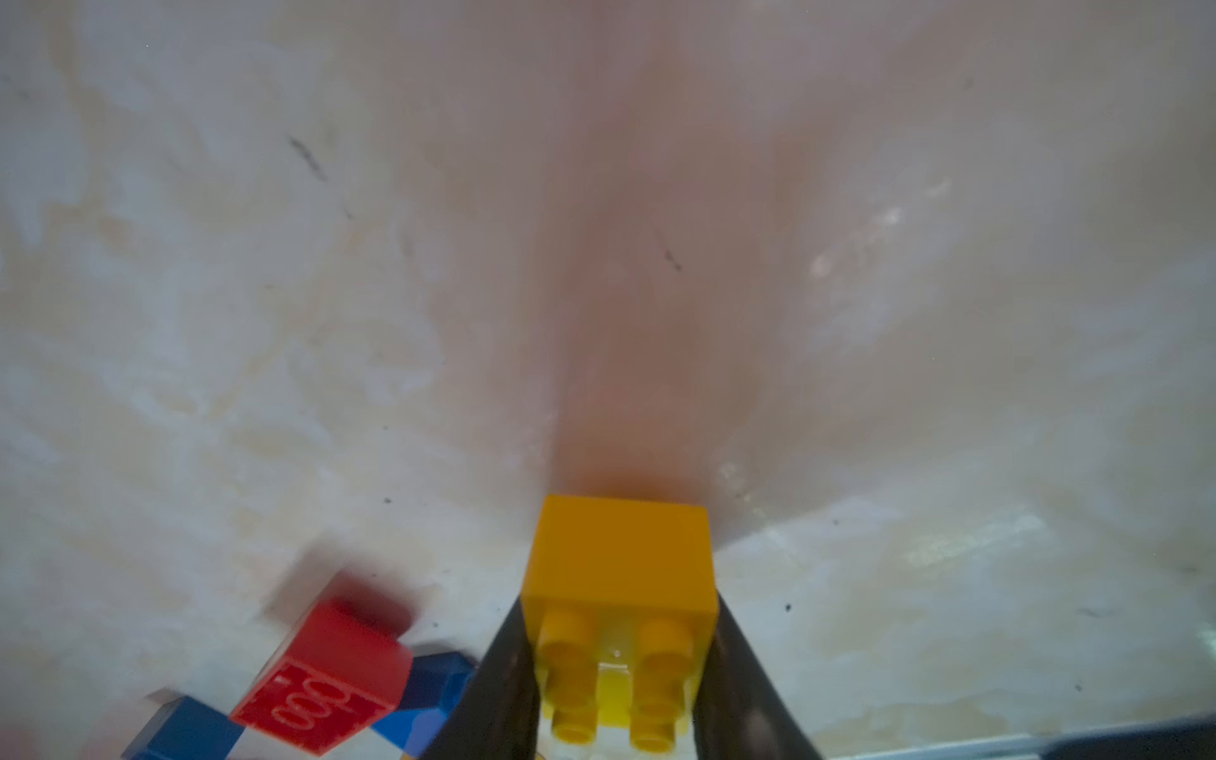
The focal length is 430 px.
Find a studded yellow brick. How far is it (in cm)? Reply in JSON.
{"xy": [618, 597], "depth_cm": 6.8}
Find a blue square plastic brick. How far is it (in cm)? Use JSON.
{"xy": [187, 732], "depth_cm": 19.8}
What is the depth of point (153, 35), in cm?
6.1
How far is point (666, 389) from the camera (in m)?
0.080
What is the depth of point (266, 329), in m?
0.085
